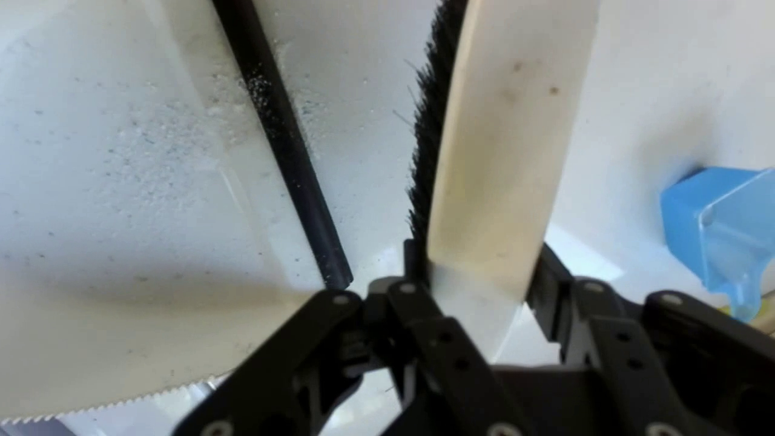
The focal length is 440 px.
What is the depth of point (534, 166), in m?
0.135
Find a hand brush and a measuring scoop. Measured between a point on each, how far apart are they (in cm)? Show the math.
Hand brush: at (506, 157), depth ~ 13.4 cm
Measuring scoop: at (717, 227), depth ~ 30.8 cm
Offset in the image plane ~ 19.3 cm
Depth offset = 30.8 - 13.4 = 17.4 cm
Total distance = sqrt(offset in the image plane**2 + depth offset**2) = sqrt(19.3**2 + 17.4**2) = 26.0 cm
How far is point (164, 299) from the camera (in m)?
0.264
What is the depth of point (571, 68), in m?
0.125
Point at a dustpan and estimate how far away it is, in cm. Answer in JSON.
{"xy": [120, 338], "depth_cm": 24.7}
